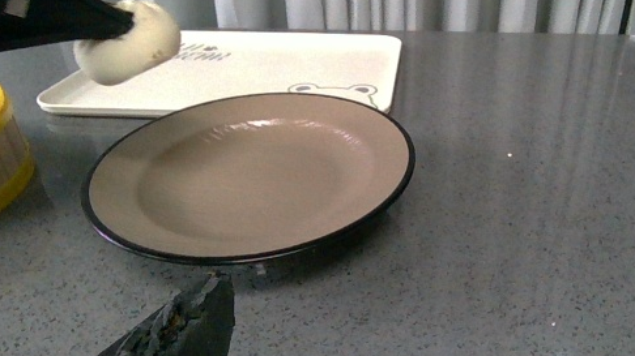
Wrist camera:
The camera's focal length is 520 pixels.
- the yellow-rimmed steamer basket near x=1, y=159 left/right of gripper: left
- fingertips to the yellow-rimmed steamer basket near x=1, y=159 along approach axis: 27 cm
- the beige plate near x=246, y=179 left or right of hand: left
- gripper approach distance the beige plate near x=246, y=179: 26 cm
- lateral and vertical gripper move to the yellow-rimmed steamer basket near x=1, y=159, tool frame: left by 31 cm, down by 12 cm
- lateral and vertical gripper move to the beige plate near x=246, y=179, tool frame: left by 12 cm, down by 14 cm
